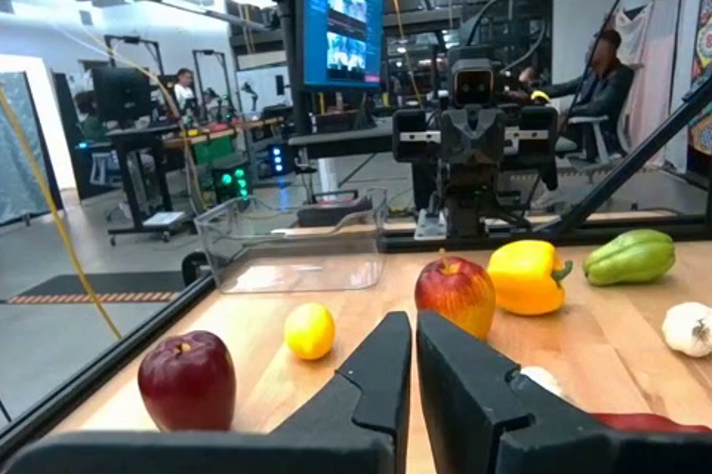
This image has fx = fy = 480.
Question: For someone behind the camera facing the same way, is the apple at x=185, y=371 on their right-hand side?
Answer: No

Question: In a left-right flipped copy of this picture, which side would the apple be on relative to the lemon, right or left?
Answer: Right

